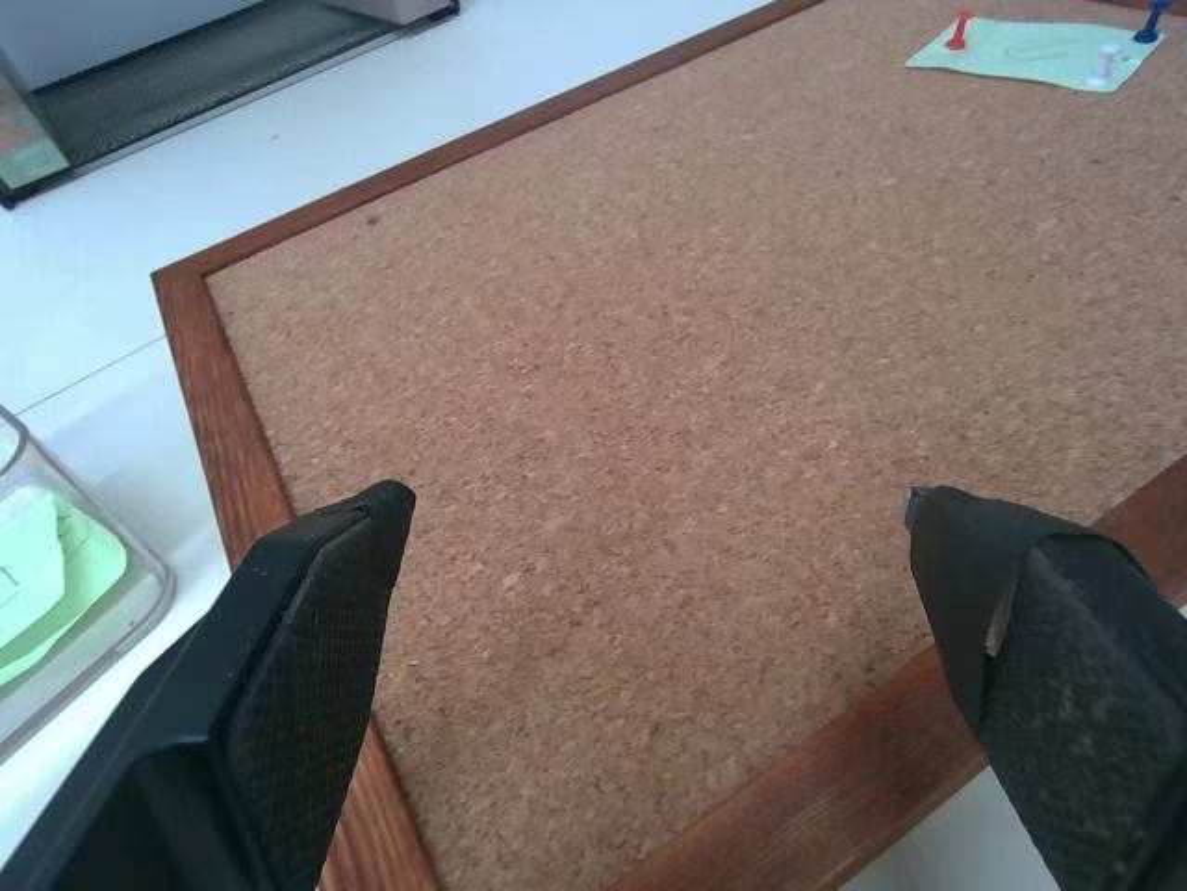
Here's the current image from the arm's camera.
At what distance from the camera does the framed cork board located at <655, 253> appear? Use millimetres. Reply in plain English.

That's 227 millimeters.

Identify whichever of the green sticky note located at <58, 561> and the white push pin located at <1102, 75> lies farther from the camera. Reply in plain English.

The white push pin is farther.

